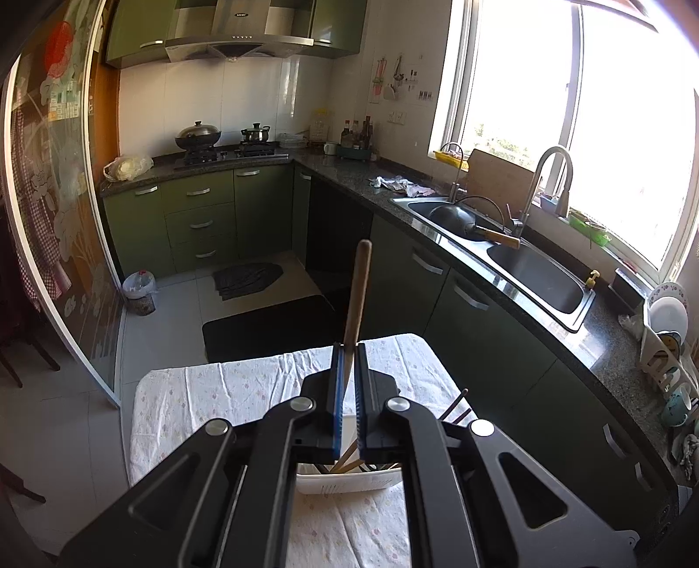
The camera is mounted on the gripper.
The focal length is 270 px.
Q1. Find the difference in distance from the camera, the sink at (542, 279) versus the counter at (516, 301).
A1. About 0.26 meters.

Q2. Would you say the spot at pixel (189, 271) lies more than 1 meter from where the camera is? Write 1 for yes and 0 for no.
A2. 1

Q3. Estimate, in the real 3D scene, the distance from the counter at (516, 301) to the sink at (542, 279).
A3. About 0.42 meters.

Q4. Is the spot at pixel (499, 175) nearer to the point the photo was taken from than the spot at pixel (308, 165)? Write 1 for yes and 0 for no.
A4. 1

Q5. Give the depth of the spot at pixel (131, 304) relative to the camera.
A5. About 1.30 meters.

